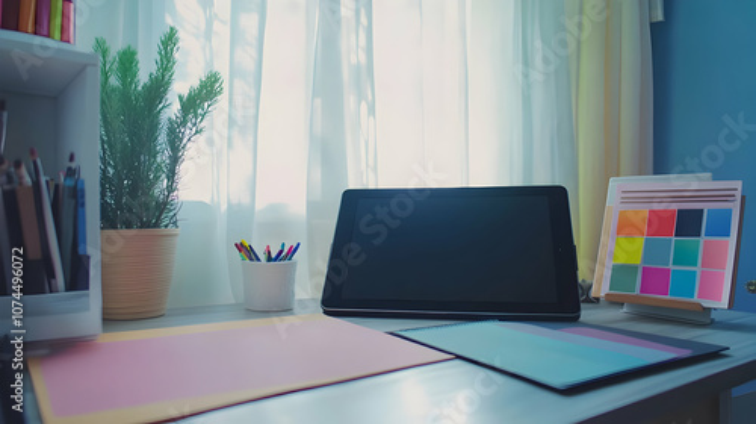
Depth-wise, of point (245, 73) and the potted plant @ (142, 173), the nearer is the potted plant @ (142, 173).
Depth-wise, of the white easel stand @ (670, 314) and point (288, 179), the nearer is the white easel stand @ (670, 314).
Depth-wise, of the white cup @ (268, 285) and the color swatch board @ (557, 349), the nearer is the color swatch board.
